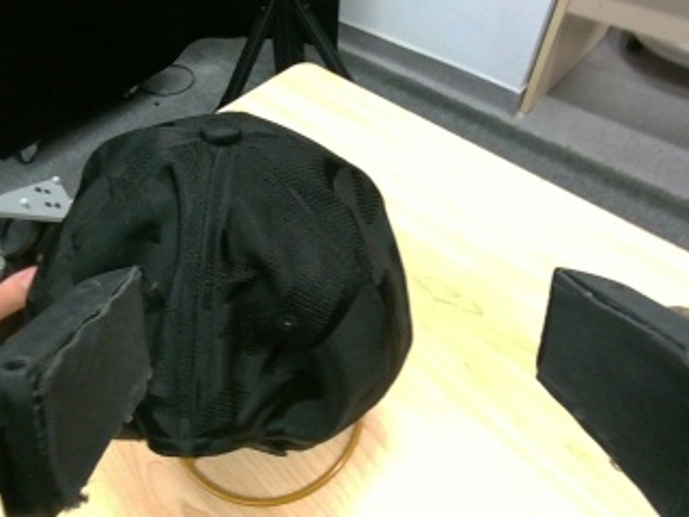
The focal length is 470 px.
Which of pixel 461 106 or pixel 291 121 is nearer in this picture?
pixel 291 121

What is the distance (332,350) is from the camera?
0.185 m

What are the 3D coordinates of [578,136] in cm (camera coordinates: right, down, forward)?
(69.3, -36.4, 145.9)

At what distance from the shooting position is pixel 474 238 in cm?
48.5

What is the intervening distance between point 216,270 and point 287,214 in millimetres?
37

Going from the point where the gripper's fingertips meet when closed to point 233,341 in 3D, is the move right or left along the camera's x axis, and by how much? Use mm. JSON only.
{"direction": "left", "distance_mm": 39}

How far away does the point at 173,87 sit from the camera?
1.708 metres

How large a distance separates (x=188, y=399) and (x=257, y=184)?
83 millimetres

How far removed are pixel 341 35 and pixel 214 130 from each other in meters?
1.813

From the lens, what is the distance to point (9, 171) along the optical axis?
4.672 ft

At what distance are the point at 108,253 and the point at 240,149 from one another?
6.4cm

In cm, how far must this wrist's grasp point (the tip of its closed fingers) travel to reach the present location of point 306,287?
6.3

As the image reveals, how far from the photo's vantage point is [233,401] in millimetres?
168

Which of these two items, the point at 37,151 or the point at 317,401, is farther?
the point at 37,151

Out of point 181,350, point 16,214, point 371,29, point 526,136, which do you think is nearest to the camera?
point 181,350

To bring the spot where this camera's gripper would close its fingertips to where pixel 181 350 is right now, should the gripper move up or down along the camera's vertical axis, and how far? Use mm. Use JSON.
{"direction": "down", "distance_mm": 26}

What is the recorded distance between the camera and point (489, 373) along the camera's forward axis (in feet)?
1.305

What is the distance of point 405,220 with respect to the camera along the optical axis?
1.631 feet

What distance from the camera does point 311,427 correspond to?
200 millimetres

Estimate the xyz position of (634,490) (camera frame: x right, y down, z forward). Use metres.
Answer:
(0.203, 0.164, 0.348)

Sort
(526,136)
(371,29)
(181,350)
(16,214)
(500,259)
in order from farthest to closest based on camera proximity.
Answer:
(371,29), (526,136), (500,259), (16,214), (181,350)

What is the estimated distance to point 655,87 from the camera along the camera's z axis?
1612 millimetres

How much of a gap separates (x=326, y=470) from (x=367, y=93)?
48.1 centimetres

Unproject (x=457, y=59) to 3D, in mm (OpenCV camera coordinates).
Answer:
(368, -657, 1575)

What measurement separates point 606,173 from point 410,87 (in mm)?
685

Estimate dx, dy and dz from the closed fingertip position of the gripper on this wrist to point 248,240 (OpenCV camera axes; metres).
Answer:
(-0.033, -0.013, 0.054)

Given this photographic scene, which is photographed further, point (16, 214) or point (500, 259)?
point (500, 259)
